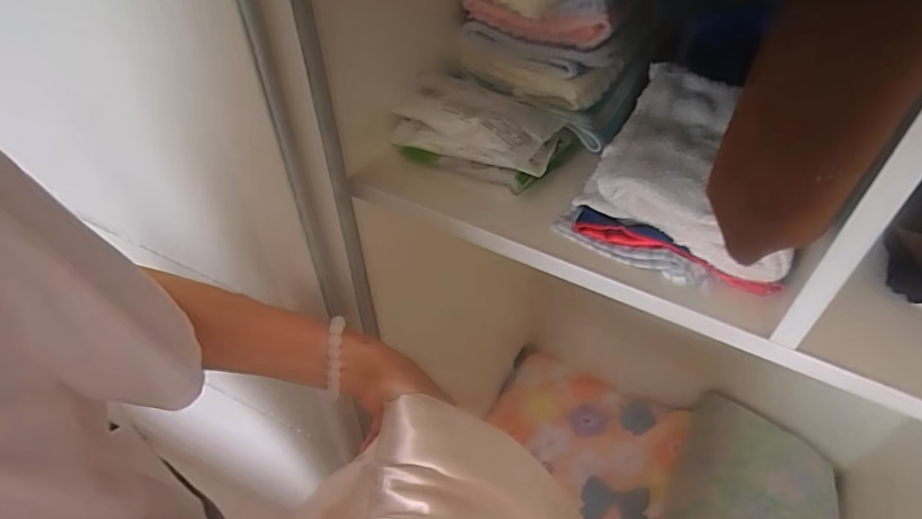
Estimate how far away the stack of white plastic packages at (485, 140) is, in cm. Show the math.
Endpoints: (401, 104), (569, 155)
Real span ≈ 16.8 cm
Apparent span = sqrt((569 - 401)^2 + (155 - 104)^2) = 176 px
Focal length ≈ 530 px
Depth = focal length * real span / apparent span = 530 * 16.8 / 176 = 50.6 cm
